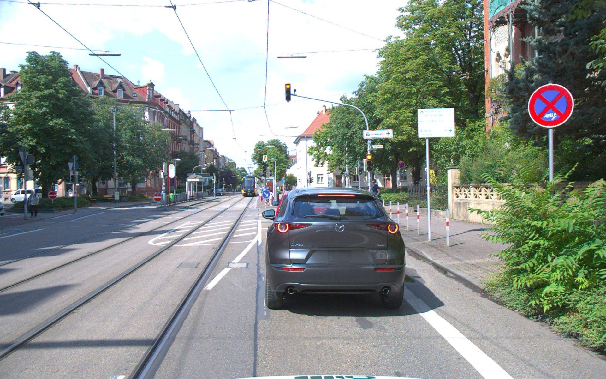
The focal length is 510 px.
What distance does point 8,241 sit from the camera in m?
17.5

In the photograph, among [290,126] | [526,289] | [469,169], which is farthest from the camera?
[290,126]

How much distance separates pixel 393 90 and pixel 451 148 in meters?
14.1

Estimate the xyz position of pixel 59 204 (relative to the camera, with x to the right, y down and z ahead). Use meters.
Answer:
(-20.37, 1.41, 41.72)

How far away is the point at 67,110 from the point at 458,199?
3736 cm

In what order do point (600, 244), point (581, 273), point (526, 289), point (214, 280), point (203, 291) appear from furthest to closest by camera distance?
point (214, 280) > point (203, 291) > point (526, 289) > point (581, 273) > point (600, 244)

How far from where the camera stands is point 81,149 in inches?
1831

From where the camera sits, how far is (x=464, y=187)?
65.2ft

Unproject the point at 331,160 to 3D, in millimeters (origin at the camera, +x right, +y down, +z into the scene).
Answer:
(3483, -3635, 74954)

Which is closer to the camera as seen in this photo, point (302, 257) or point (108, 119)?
point (302, 257)

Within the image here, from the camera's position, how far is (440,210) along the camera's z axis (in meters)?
22.4

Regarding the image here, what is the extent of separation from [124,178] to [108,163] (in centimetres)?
950

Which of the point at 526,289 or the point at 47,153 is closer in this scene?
the point at 526,289

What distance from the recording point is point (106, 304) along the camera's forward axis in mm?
6871

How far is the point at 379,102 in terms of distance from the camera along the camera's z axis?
36.1 metres

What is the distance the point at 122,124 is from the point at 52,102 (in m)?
16.6

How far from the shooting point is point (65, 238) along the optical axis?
58.2ft

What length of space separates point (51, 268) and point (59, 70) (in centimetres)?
4101

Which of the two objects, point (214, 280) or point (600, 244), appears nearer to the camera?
point (600, 244)

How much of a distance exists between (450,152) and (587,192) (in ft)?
52.1

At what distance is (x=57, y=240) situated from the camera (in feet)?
55.9

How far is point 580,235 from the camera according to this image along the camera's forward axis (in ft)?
20.0

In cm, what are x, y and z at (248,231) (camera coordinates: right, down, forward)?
(-210, 152, 1809)
